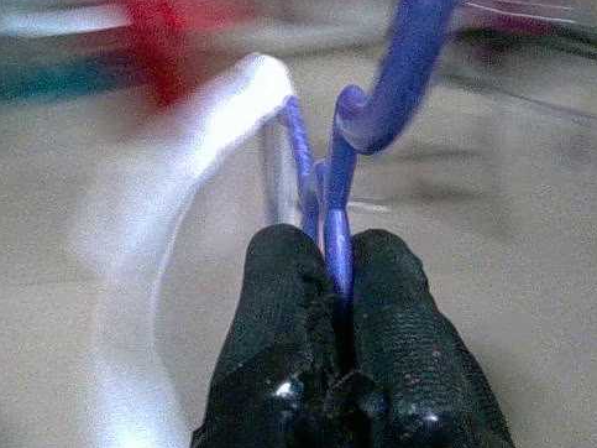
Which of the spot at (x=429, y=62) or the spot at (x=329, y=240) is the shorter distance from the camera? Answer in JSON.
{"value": "spot at (x=429, y=62)"}

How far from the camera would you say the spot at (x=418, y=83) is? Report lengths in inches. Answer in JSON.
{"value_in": 2.4}

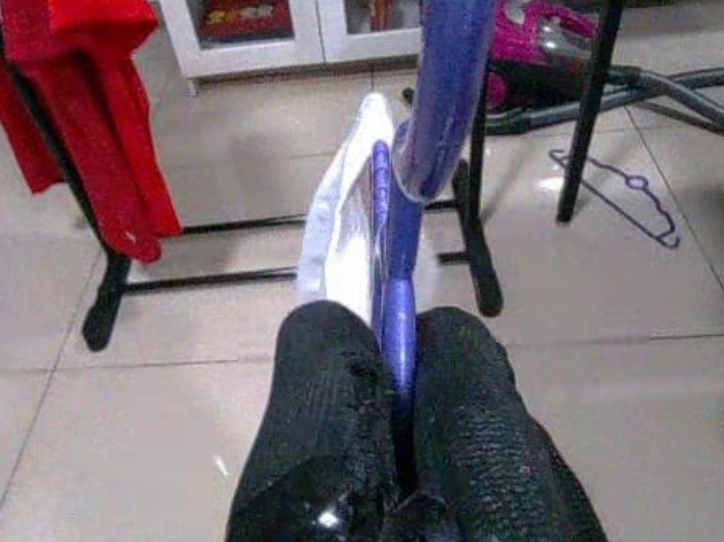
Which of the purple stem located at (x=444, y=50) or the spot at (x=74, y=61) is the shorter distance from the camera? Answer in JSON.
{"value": "purple stem located at (x=444, y=50)"}

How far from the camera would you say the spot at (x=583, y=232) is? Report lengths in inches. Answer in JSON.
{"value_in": 44.2}

